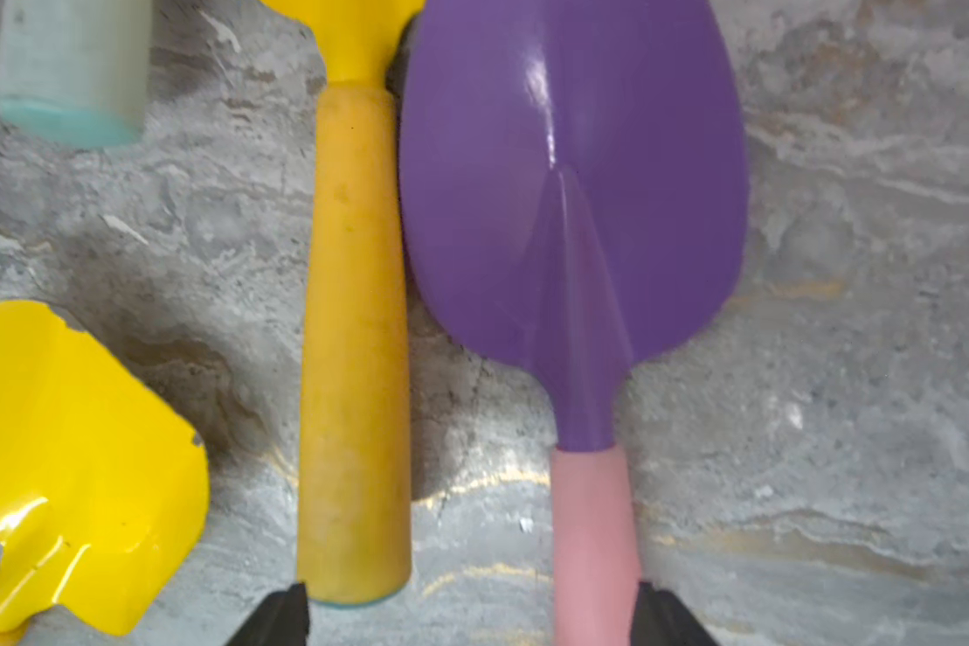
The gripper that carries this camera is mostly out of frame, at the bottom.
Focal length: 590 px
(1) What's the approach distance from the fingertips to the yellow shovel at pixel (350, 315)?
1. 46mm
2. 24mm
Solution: 1.
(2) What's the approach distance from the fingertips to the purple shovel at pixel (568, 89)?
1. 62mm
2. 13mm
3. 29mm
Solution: 1.
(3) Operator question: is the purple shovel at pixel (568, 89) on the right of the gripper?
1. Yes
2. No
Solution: 1.
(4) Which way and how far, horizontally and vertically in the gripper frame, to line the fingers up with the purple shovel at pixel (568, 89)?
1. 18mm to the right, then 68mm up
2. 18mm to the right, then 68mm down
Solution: 1.
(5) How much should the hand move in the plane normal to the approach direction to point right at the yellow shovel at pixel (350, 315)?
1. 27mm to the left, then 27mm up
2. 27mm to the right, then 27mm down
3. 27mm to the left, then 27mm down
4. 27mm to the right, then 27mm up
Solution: 1.
